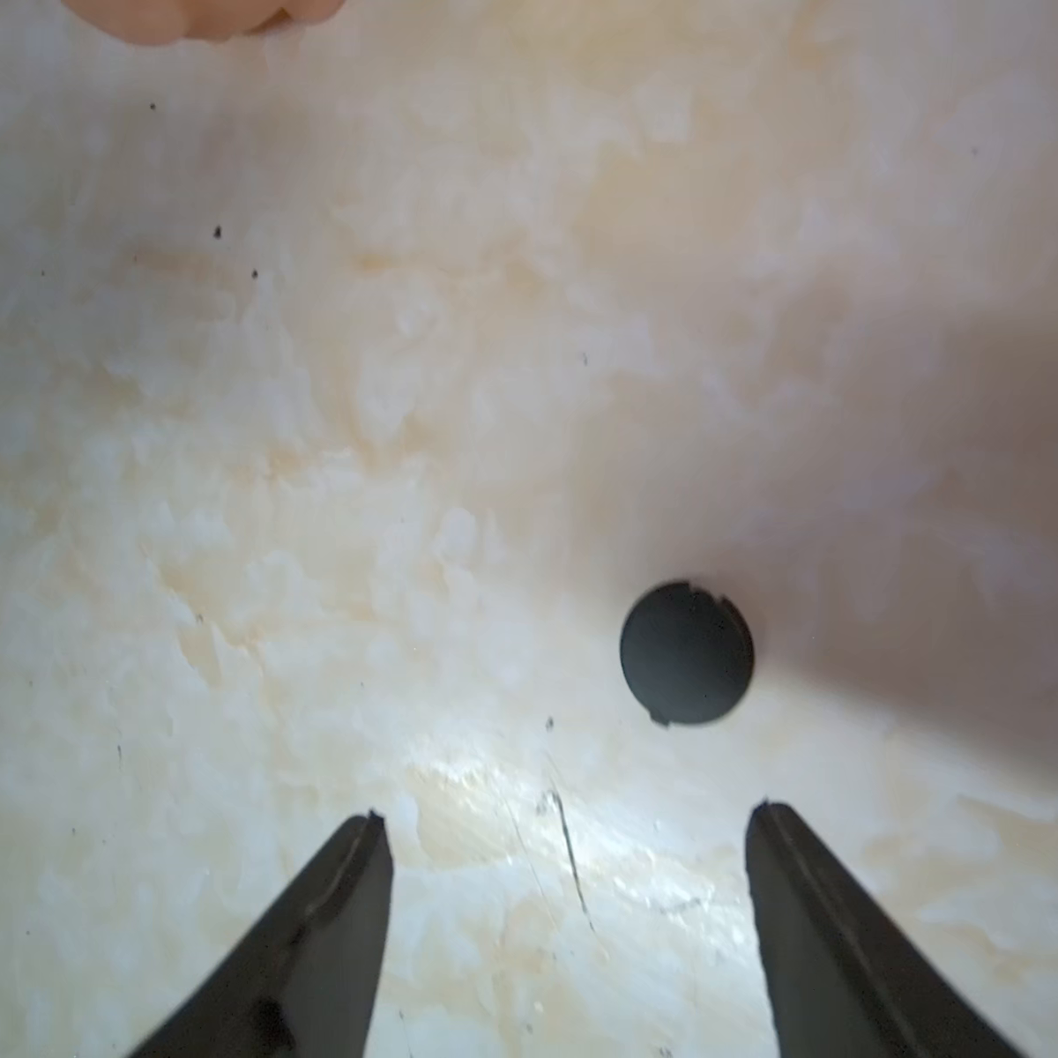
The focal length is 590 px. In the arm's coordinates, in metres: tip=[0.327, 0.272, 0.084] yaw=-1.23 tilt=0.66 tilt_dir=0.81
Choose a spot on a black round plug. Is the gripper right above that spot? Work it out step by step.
Black round plug: at (689, 654)
Going straight down, the gripper lands at: (658, 737)
Error right in the picture: about 0.010 m
Error up in the picture: about 0.022 m
Picture right, in the arm's axes = (cos(yaw), sin(yaw)) = (cos(-1.23), sin(-1.23)) = (0.334, -0.942)
Picture up, in the arm's axes = (-sin(yaw), cos(yaw)) = (0.942, 0.334)
Move = error right * picture right + error up * picture up = 0.010 * (0.334, -0.942) + 0.022 * (0.942, 0.334) = (0.024, -0.002) m
Target = tip + move = (0.327, 0.272) + (0.024, -0.002) = (0.351, 0.270) m
Length of the move = sqrt(0.024^2 + (-0.002)^2) = 0.024 m
Lined up (within 0.02 m)? 0.024 >= 0.02, so no
